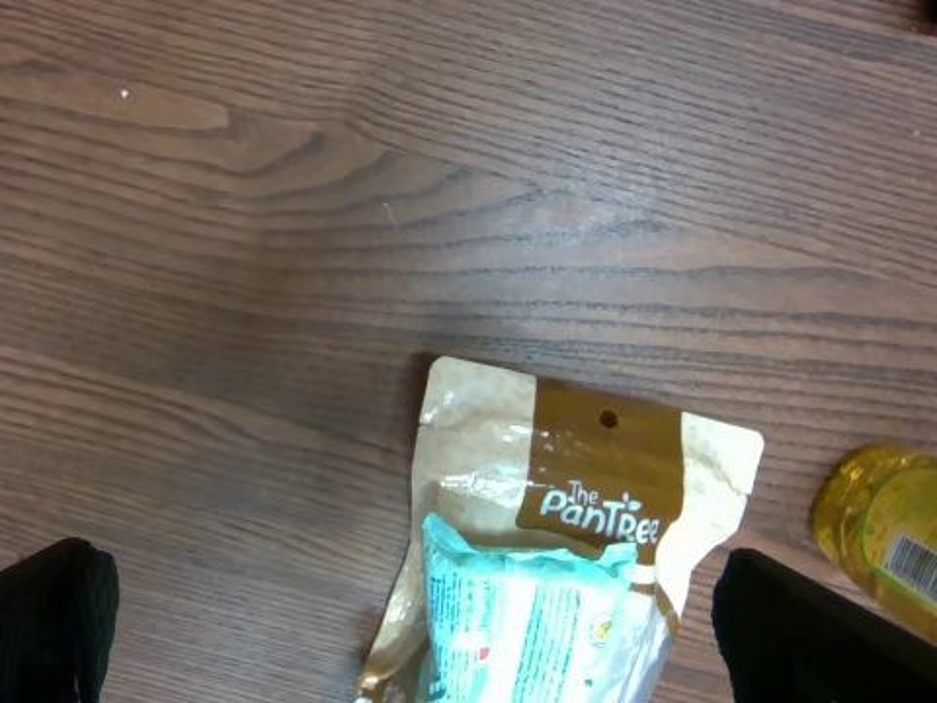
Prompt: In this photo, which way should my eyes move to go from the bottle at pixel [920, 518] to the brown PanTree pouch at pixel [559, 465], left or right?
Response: Left

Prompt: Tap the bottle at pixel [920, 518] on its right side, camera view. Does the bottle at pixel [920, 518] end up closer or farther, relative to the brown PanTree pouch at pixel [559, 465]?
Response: Closer

